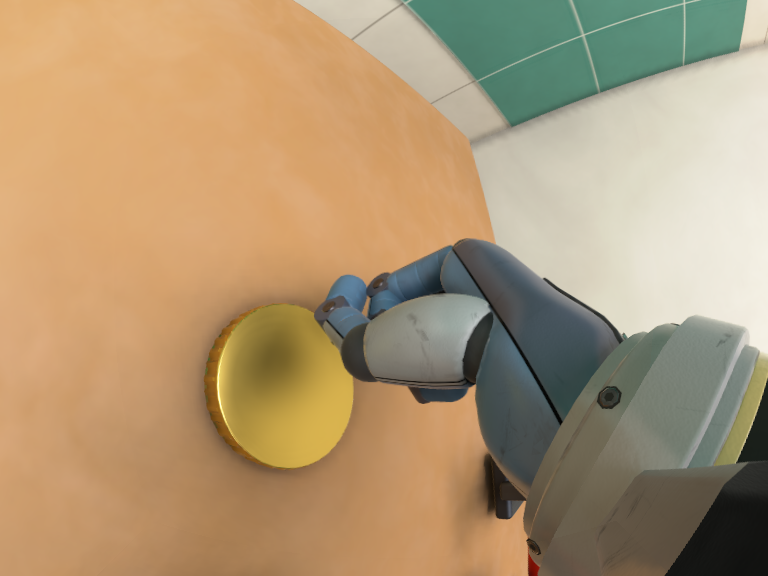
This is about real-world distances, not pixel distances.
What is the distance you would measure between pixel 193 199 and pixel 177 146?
0.030 m

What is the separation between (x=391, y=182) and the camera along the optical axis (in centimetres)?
28.0

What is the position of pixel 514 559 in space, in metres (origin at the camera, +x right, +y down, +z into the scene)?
(0.162, 0.337, 0.312)

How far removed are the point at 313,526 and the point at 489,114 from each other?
1007mm

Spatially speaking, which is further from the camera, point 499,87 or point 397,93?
point 499,87

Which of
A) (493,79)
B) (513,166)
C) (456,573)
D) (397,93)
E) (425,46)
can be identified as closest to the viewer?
(456,573)

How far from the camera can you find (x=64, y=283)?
3.47 inches

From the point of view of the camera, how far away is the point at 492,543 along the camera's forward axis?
278 mm

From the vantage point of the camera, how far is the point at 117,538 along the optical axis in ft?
0.248

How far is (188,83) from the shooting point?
0.144 m

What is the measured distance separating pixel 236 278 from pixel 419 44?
70.8 cm

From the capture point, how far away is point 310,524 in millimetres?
143

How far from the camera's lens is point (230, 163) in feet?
0.526

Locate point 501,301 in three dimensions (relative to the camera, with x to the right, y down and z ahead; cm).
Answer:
(2.9, 0.3, 8.0)

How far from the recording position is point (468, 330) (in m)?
0.079

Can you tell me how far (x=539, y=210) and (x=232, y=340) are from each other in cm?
90.6

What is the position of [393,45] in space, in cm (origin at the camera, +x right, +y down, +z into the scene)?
(2.0, -51.7, 60.8)

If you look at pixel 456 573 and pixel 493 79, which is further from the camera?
pixel 493 79

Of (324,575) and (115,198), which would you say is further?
(324,575)

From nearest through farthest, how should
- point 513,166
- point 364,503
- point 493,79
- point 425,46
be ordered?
point 364,503 → point 425,46 → point 493,79 → point 513,166

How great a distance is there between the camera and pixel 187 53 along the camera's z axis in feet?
0.475

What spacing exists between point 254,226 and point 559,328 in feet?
0.490

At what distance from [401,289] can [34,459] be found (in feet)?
0.510
